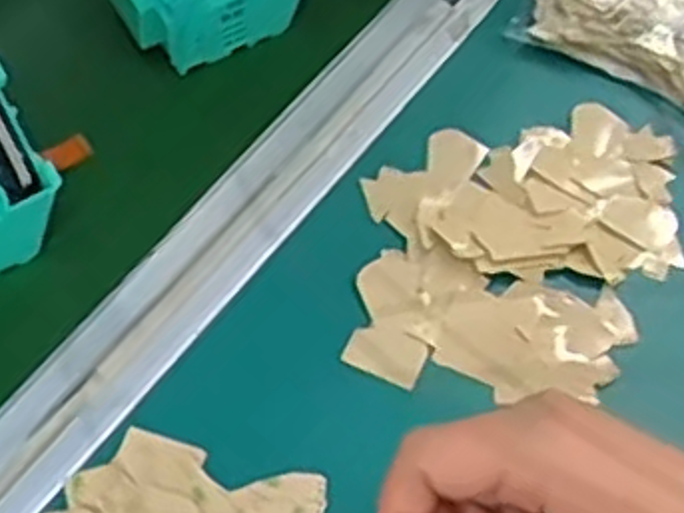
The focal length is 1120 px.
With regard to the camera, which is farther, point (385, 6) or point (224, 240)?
point (385, 6)

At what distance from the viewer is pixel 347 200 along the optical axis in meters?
0.461

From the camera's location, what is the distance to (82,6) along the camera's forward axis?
0.502 metres

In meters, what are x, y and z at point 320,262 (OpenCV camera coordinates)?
(-0.009, 0.002, 0.448)

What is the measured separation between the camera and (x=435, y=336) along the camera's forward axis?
43.1cm

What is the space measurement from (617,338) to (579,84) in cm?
11.7

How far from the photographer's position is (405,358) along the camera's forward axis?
1.409ft

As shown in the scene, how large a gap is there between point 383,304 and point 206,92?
0.466 ft

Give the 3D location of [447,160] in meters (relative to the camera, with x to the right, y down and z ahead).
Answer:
(0.044, -0.040, 0.468)

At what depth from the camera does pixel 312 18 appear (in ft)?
1.676

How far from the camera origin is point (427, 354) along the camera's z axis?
429 mm

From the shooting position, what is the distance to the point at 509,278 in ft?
1.452

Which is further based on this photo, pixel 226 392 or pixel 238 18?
pixel 238 18

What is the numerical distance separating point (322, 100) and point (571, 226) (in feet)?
0.392

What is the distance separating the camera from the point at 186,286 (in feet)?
1.445

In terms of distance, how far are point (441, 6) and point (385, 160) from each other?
0.294ft

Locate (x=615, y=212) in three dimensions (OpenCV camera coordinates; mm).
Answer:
(111, -18, 455)

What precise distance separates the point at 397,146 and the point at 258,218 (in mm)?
67

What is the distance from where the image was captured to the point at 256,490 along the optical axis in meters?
0.403

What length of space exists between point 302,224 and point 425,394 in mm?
87

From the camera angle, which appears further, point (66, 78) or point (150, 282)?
point (66, 78)
